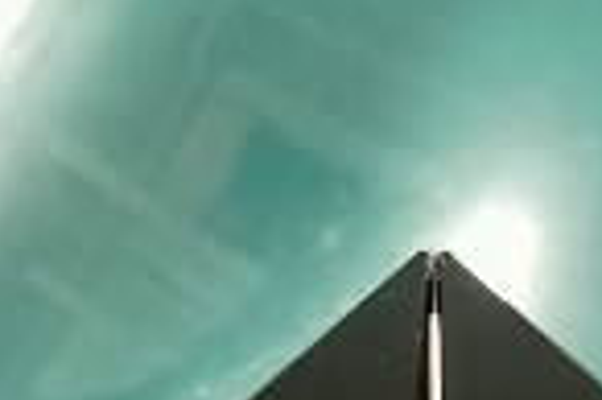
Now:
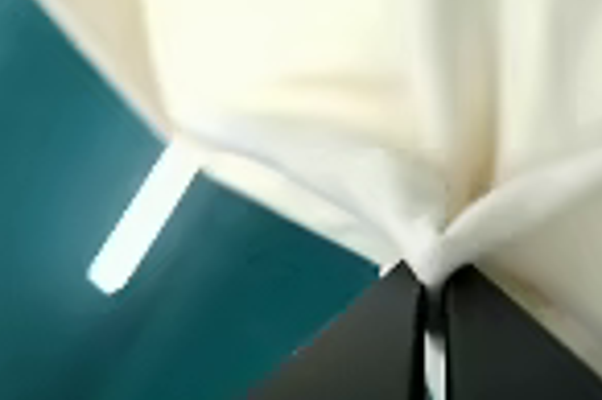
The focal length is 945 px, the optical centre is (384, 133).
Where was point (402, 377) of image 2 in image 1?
on the gripper
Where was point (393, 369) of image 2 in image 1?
on the gripper
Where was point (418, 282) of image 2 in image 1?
on the gripper
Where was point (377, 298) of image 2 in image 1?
on the gripper
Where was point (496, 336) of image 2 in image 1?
on the gripper
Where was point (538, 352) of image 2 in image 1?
on the gripper
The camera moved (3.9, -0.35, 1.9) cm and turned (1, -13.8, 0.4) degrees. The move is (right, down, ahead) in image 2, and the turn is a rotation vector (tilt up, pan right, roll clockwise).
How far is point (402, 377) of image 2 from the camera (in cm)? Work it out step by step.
Match in image 1: it moves with the camera, so can't triangulate
Depth: about 11.8 cm
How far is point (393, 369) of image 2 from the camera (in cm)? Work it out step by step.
Match in image 1: it moves with the camera, so can't triangulate
Depth: about 12.0 cm
